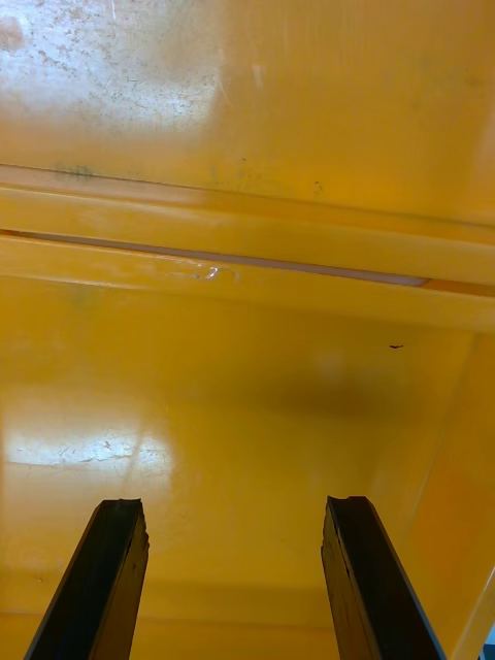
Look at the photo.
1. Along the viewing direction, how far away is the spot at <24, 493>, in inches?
Close to 10.1 in.
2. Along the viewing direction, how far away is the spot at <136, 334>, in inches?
Close to 8.8 in.
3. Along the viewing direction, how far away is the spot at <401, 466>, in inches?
Close to 10.3 in.
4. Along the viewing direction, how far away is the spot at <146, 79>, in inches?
Close to 7.2 in.
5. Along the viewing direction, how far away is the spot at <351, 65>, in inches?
Close to 7.3 in.
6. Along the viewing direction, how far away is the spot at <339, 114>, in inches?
Close to 7.6 in.
